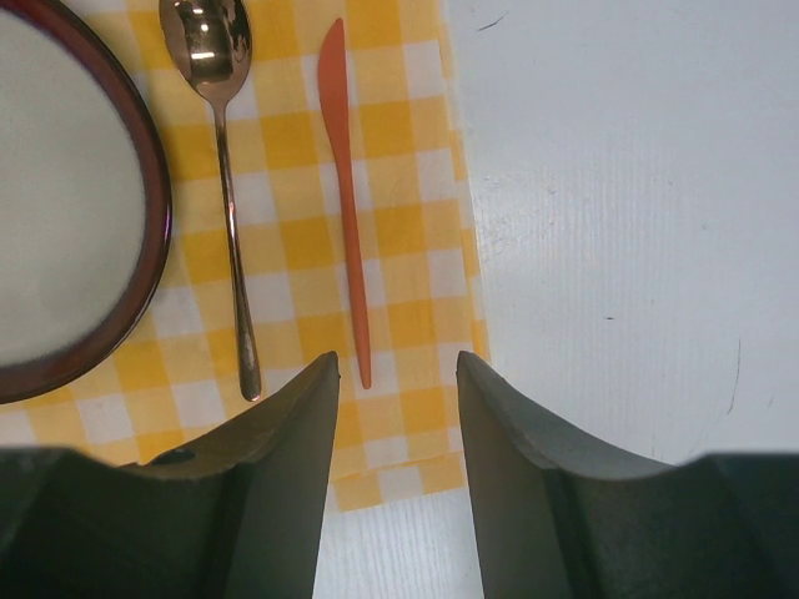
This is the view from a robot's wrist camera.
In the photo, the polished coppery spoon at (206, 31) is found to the left of the gripper.
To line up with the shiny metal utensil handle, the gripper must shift left.
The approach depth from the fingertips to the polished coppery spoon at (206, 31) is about 0.14 metres.
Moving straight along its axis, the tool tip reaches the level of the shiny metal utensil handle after 0.07 metres.
